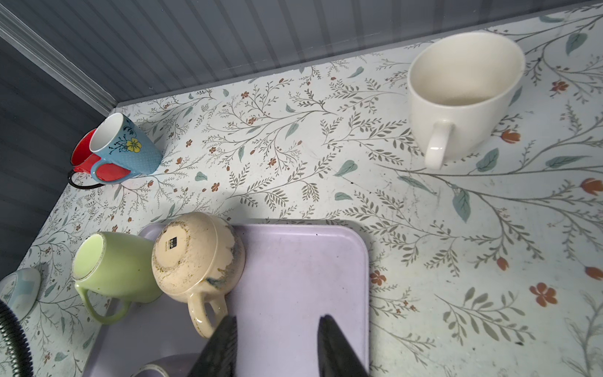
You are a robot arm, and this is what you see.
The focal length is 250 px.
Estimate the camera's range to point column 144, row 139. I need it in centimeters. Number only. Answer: 45
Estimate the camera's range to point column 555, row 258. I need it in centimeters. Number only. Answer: 23
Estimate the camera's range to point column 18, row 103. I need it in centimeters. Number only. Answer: 55
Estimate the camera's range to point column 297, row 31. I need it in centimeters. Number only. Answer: 45
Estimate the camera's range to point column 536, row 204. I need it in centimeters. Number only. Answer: 25
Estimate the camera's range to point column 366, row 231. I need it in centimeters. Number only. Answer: 29
